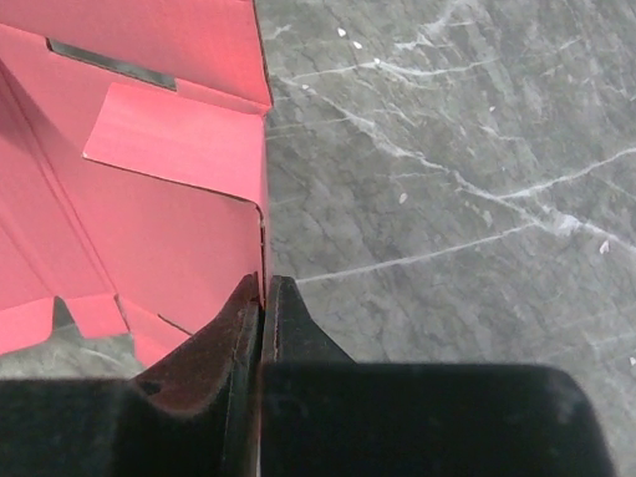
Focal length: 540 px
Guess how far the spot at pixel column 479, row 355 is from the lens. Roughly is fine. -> approximately 32 cm
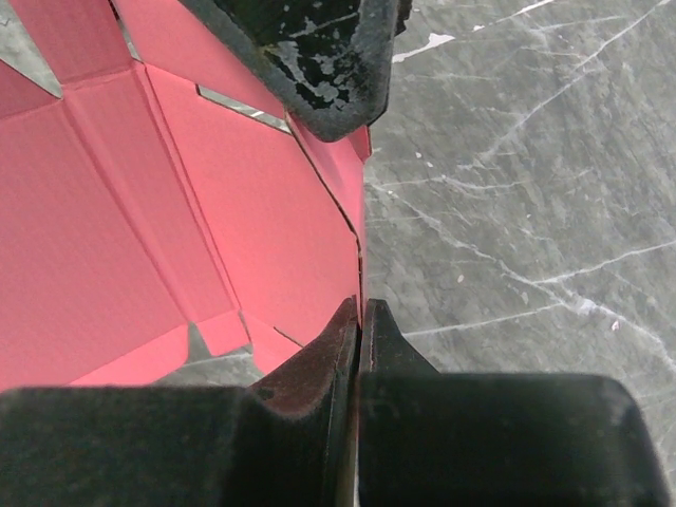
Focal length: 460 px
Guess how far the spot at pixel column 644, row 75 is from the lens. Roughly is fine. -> approximately 37 cm
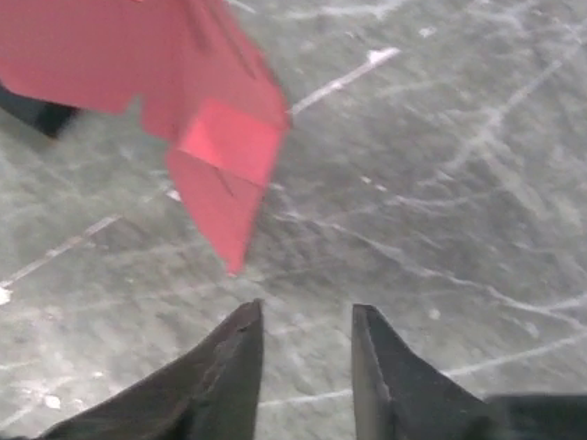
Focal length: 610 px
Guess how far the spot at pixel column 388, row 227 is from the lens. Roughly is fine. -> approximately 36 cm
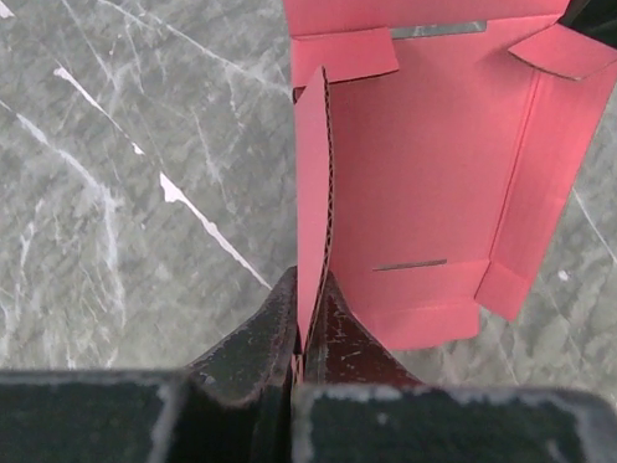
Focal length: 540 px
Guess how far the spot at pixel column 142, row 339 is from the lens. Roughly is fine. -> approximately 31 cm
